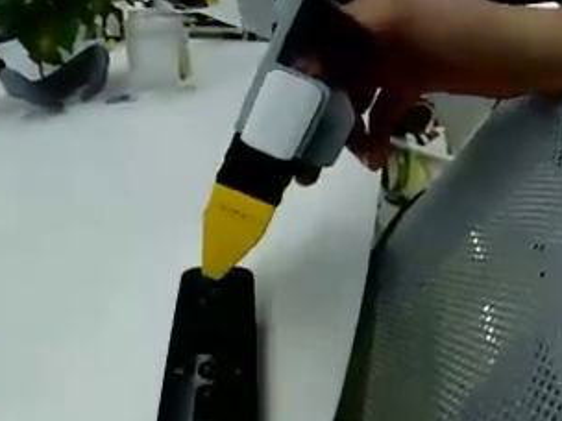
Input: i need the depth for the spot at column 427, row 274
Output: roughly 19.3 centimeters
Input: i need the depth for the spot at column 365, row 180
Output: roughly 35.1 centimeters
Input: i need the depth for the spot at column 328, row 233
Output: roughly 26.4 centimeters
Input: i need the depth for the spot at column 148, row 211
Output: roughly 26.5 centimeters
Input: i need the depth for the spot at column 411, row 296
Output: roughly 19.4 centimeters
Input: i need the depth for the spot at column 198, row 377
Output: roughly 12.7 centimeters
